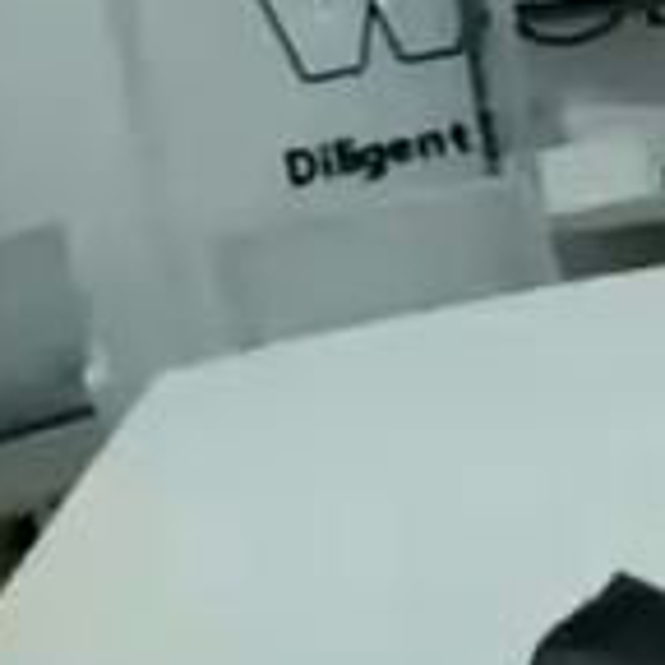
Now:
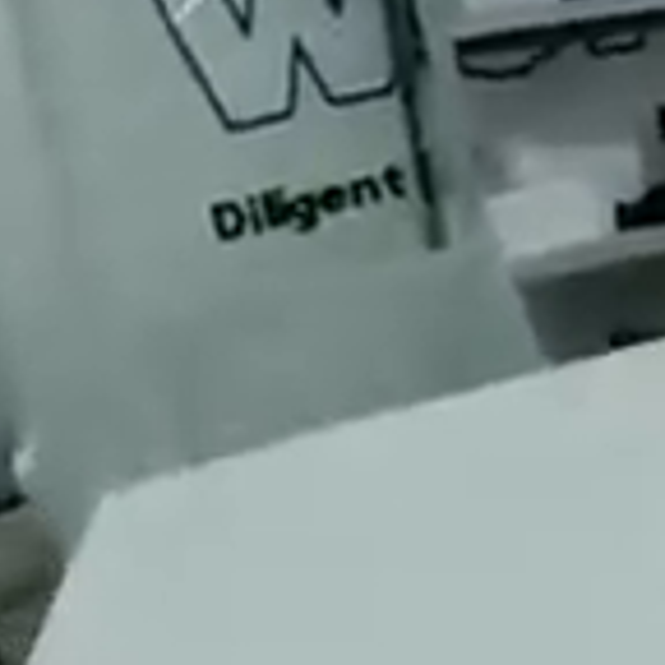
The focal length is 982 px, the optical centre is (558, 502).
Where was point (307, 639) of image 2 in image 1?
[313, 459]
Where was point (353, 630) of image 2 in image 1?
[352, 452]
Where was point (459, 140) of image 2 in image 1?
[519, 99]
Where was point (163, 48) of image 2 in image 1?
[245, 3]
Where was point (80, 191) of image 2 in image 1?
[160, 133]
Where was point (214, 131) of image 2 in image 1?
[290, 82]
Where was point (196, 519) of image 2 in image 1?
[238, 388]
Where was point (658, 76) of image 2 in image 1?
out of view
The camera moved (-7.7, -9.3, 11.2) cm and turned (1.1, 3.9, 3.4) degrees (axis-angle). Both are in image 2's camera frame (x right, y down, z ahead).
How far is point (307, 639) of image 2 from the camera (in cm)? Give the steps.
Same point in image 1: (313, 459)
Lens distortion: too large to triangulate
Estimated depth ≈ 60.9 cm
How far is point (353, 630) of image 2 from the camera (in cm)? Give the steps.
Same point in image 1: (352, 452)
Lens distortion: small
With the camera's turn undone = (352, 452) rotated by (-1.1, -3.9, -3.4) degrees = (279, 485)
Parallax in y = 485 − 630 = -145 px
Pixels from centre = 485 − 502 = -17 px
Depth = (focal length × move down − pixels from centre × move ahead) ÷ parallax = (982 × (-9.3) − (-17) × 11.2) ÷ (-145) = (-9132.6 − (-190.4)) ÷ (-145) = -8942.2 ÷ (-145) = 61.7 cm
